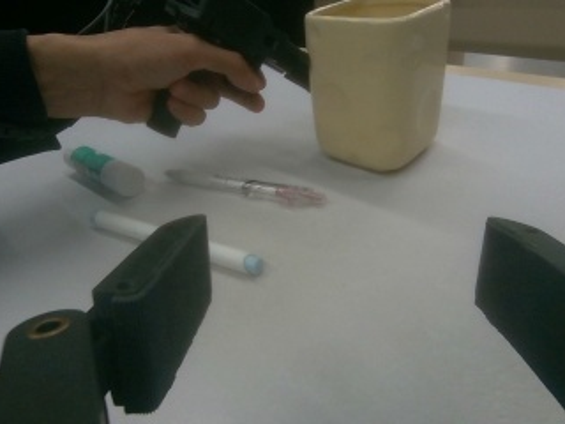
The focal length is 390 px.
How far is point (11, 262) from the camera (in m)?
0.26
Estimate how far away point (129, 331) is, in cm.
6.4
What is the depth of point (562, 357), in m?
0.07
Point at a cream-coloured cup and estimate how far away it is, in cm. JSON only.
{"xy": [378, 39], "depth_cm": 23.6}
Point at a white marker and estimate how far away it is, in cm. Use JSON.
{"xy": [230, 258], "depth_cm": 22.9}
